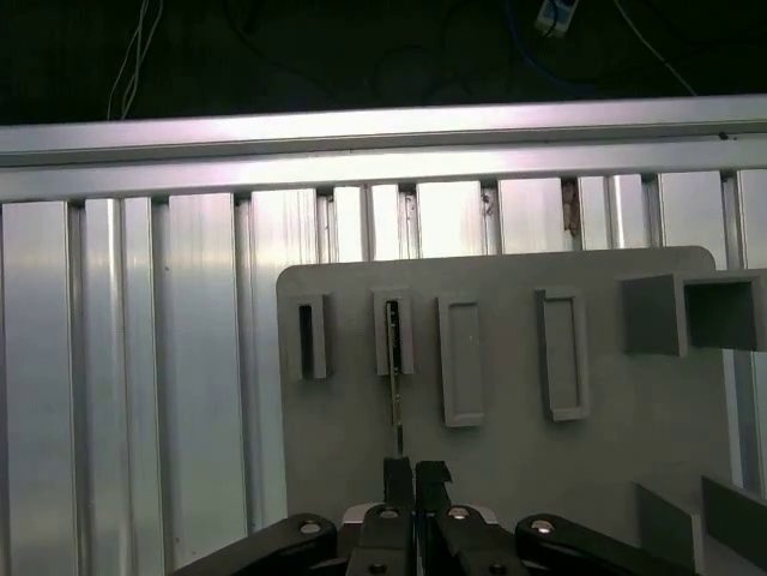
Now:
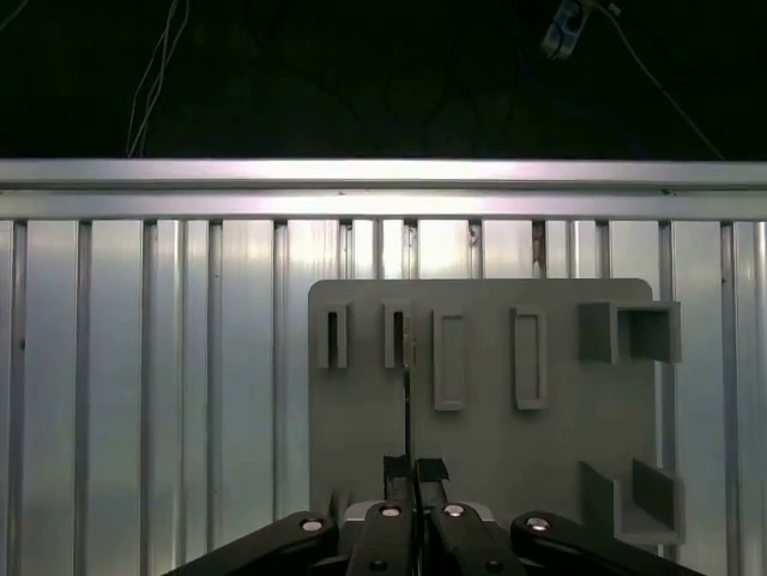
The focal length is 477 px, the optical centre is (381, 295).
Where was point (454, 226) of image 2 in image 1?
[463, 190]
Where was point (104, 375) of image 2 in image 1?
[26, 397]
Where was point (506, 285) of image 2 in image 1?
[531, 261]
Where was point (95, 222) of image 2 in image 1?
[6, 206]
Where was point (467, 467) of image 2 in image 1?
[492, 496]
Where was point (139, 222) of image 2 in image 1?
[63, 203]
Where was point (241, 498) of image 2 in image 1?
[206, 547]
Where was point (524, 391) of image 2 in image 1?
[559, 397]
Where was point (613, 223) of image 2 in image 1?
[663, 177]
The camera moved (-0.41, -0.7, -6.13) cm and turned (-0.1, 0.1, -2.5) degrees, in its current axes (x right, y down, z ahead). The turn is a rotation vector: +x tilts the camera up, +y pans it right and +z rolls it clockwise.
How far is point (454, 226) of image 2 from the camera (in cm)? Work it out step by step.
Same point in image 1: (463, 190)
Lens distortion: small
Without the rotation = (463, 190) rotated by (0.1, -0.1, 2.5) degrees = (467, 193)
Disparity in y = 193 - 226 = -33 px
Pixels from centre = 193 - 295 = -102 px
Depth = (focal length * move down - pixels from centre * move ahead) / disparity = (477 * (-0.7) - (-102) * (-6.13)) / (-33) = (-333.9 - 625.26) / (-33) = -959.16 / (-33) = 29.1 cm
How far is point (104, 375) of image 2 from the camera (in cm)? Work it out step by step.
Same point in image 1: (26, 397)
Lens distortion: small
Without the rotation = (26, 397) rotated by (0.1, -0.1, 2.5) degrees = (21, 381)
Disparity in x = 21 - 104 = -83 px
Pixels from centre = 21 - 381 = -360 px
Depth = (focal length * move right - pixels from centre * move ahead) / disparity = (477 * (-0.41) - (-360) * (-6.13)) / (-83) = (-195.57 - 2206.8) / (-83) = -2402.37 / (-83) = 28.9 cm
